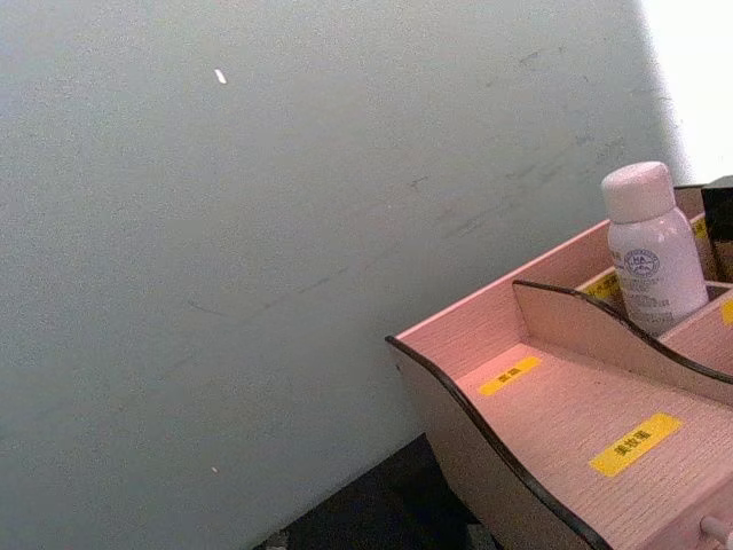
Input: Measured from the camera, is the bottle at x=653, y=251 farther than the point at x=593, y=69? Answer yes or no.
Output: No
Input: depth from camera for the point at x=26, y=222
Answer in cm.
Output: Roughly 33.2 cm from the viewpoint.
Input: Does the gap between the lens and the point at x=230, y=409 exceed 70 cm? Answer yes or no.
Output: No
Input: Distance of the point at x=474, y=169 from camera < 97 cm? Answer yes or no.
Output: Yes
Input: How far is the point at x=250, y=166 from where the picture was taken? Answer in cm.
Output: It's roughly 37.7 cm from the lens.
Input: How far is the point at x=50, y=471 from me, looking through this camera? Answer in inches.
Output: 14.5 in, roughly.
